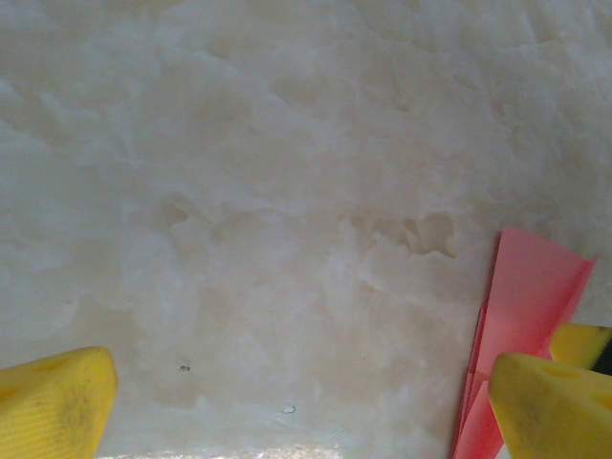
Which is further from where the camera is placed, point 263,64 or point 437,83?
point 437,83

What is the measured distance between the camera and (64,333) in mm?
147

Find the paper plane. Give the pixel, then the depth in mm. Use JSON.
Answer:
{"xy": [524, 306], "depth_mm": 261}

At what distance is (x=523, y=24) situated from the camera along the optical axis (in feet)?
0.900

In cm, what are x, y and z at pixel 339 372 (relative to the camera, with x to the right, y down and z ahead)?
(2.1, 7.3, 19.7)

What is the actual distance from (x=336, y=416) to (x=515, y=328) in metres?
0.146

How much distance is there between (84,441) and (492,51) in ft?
1.007

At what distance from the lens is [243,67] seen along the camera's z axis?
18.3cm

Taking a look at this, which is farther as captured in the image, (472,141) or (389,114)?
(472,141)

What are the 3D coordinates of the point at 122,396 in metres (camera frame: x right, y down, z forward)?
(-0.073, 0.068, 0.154)

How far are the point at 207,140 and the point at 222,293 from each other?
71 mm

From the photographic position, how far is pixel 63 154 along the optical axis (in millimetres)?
149

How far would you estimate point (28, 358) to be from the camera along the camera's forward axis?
14.1cm

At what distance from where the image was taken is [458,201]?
0.239 m

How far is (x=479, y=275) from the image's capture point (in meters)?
0.244

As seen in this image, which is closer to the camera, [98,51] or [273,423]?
[98,51]

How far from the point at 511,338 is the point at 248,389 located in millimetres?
184

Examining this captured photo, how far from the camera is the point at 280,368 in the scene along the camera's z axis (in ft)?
0.603
